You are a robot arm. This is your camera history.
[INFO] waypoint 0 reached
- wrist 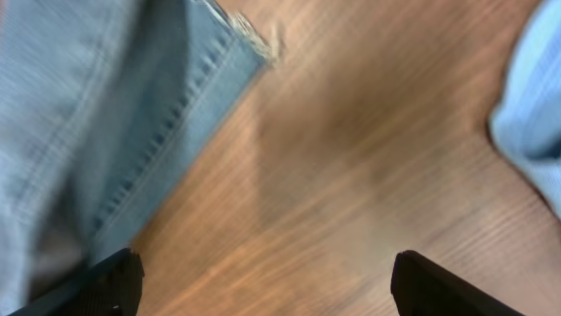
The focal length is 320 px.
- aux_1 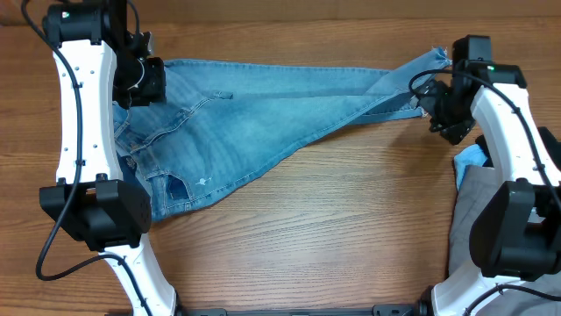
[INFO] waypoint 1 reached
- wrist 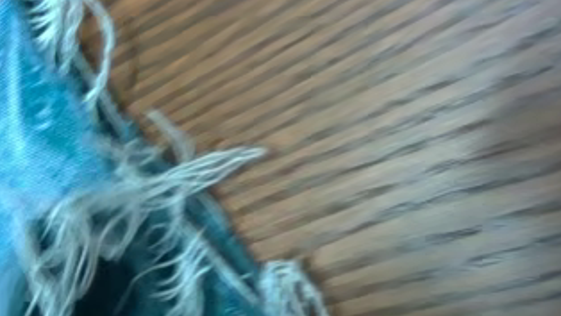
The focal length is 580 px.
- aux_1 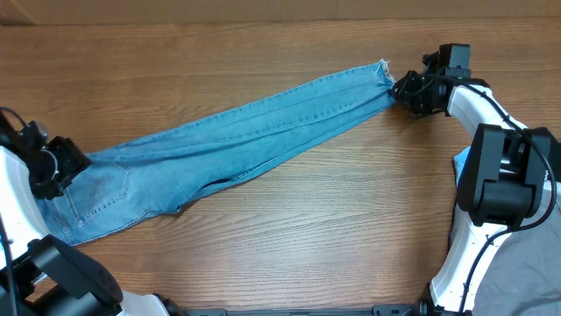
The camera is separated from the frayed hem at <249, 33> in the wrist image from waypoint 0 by 18.7 cm.
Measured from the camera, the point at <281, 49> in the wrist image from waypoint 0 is 18.6 cm away.
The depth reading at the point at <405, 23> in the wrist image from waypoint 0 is 17.2 cm.
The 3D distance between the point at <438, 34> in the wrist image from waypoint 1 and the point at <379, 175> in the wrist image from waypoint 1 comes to 2.4 cm.
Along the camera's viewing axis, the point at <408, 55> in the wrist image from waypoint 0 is 17.7 cm out.
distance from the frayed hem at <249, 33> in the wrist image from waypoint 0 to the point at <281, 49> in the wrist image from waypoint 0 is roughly 2.1 cm
